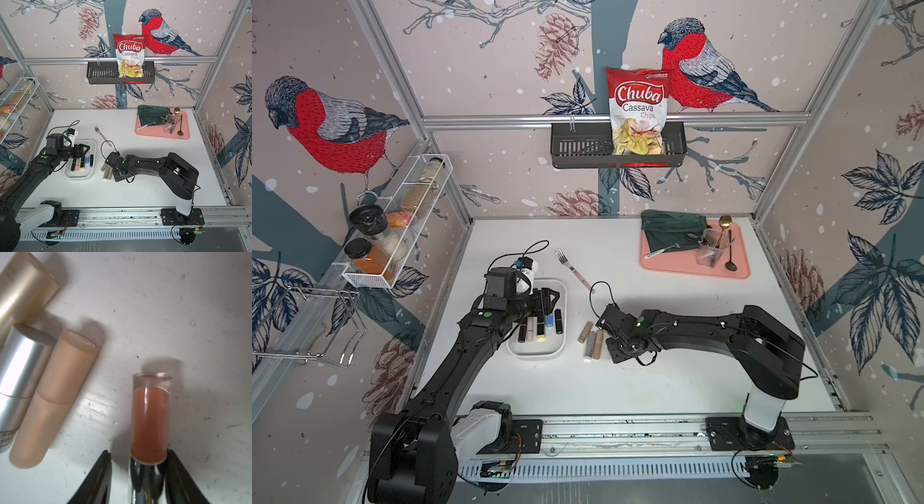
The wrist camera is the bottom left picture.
is the beige lipstick at (56,400) closer than 100 millimeters to the camera -> Yes.
Find the distance between the surface at (38,449) and the camera. Roughly is fine. Reply in plain English. -> 89 millimeters.
the depth at the surface at (154,494)? Roughly is fine. Reply in plain English. -> Its depth is about 76 millimeters.
If I'm looking through this camera, how far away is the surface at (16,298)? Roughly is fine. Reply in plain English. -> The depth is 74 millimeters.
In three-dimensional space, how far apart are the surface at (242,309) and the beige lipstick at (56,400)? Roughly is fine. Reply in plain English. -> My estimate is 114 millimeters.
How far is the surface at (38,449) away from the surface at (154,494)? Roughly is fine. Reply in plain English. -> 72 millimeters
